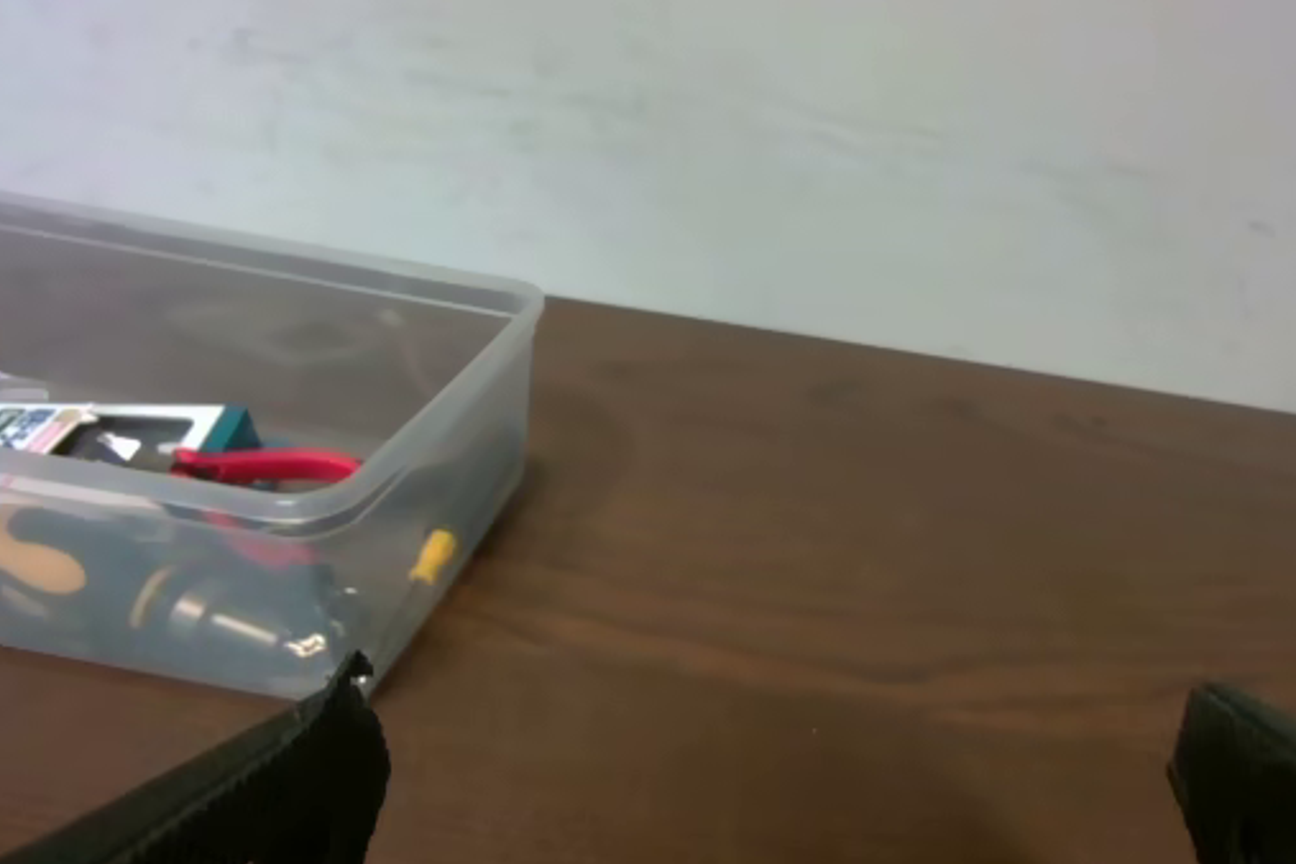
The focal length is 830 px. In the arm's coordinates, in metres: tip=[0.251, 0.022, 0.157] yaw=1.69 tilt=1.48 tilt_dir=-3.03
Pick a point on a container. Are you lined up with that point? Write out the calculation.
Container: at (169, 576)
Going straight down, the gripper lands: below the image
Offset right in the image ≈ -0.176 m
Offset up in the image ≈ 0.132 m
Image right, in the arm's axes = (cos(yaw), sin(yaw)) = (cos(1.69), sin(1.69)) = (-0.119, 0.993)
Image up, in the arm's axes = (-sin(yaw), cos(yaw)) = (-0.993, -0.119)
Move = offset right * image right + offset up * image up = -0.176 * (-0.119, 0.993) + 0.132 * (-0.993, -0.119) = (-0.110, -0.190) m
Target = tip + move = (0.251, 0.022) + (-0.110, -0.190) = (0.141, -0.168) m
Distance to move = sqrt((-0.110)^2 + (-0.190)^2) = 0.220 m
Lined up (within 0.02 m)? 0.220 >= 0.02, so no
